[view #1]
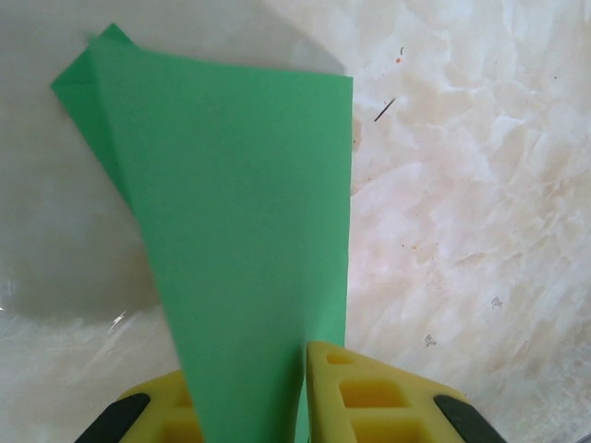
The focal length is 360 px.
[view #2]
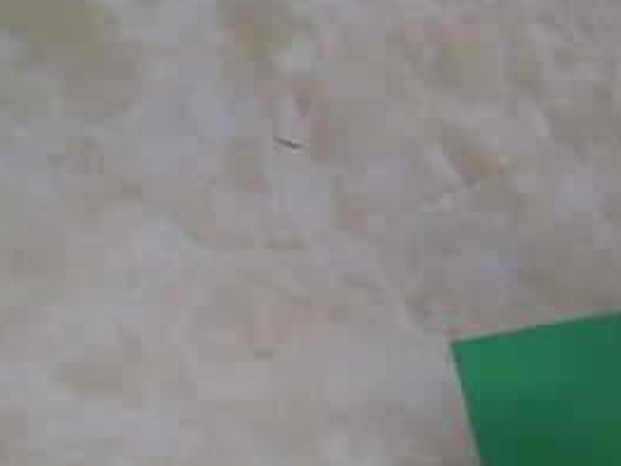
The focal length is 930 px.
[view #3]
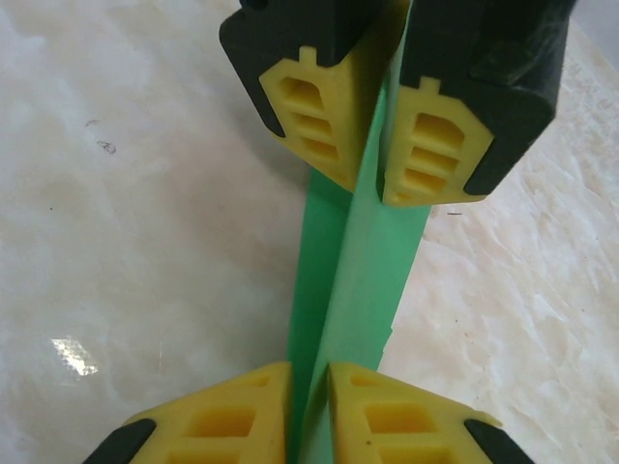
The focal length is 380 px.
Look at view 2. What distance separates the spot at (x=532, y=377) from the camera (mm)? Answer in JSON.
{"result_mm": 407}
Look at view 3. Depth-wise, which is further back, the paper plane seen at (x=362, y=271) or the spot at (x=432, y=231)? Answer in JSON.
{"result": "spot at (x=432, y=231)"}
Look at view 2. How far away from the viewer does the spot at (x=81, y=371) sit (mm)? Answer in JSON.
{"result_mm": 303}
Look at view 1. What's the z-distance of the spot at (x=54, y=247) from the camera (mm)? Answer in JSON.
{"result_mm": 85}
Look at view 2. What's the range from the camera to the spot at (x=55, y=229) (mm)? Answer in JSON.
{"result_mm": 313}
